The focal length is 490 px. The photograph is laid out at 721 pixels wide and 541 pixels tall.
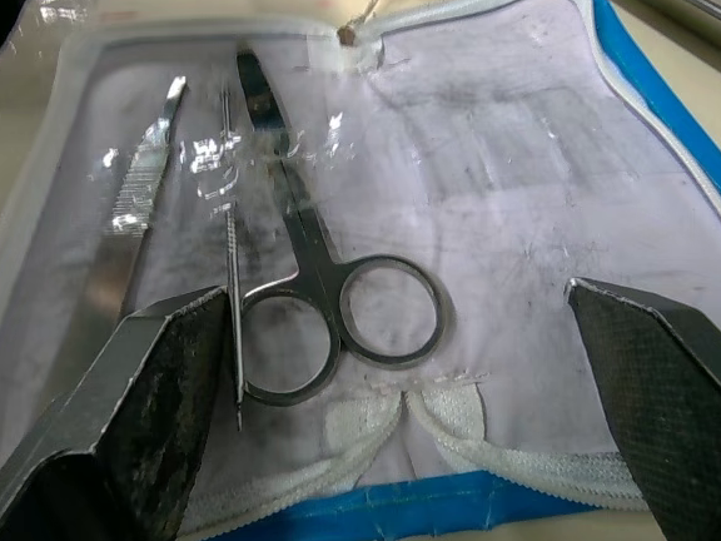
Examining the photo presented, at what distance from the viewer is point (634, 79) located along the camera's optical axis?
0.145 meters

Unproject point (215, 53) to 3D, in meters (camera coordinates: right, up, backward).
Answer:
(-0.047, 0.071, -0.158)

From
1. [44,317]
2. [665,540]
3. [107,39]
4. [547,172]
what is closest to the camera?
[665,540]

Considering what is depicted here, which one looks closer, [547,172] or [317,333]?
[317,333]

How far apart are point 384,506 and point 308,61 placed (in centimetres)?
13.1

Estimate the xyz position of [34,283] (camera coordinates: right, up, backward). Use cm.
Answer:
(-7.1, -0.3, -10.4)

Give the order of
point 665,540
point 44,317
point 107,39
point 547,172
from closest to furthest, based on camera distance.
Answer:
1. point 665,540
2. point 44,317
3. point 547,172
4. point 107,39

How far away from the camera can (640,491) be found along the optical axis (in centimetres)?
7.4

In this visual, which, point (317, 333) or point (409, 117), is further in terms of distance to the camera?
point (409, 117)

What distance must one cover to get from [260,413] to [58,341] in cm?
4.4

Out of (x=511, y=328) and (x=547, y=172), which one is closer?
(x=511, y=328)

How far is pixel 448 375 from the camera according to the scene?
9.5 cm

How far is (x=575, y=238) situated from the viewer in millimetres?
112

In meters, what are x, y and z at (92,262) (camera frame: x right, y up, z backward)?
(-0.060, 0.002, -0.107)

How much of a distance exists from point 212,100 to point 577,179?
0.104 m

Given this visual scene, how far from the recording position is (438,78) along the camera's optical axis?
5.79 inches

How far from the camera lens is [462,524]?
79 millimetres

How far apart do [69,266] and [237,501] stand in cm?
6.6

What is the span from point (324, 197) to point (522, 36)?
93 mm

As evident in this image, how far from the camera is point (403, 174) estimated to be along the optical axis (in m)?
0.124

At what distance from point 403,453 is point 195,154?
9.2 centimetres

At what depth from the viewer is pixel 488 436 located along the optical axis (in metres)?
0.087

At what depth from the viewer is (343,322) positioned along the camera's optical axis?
102mm
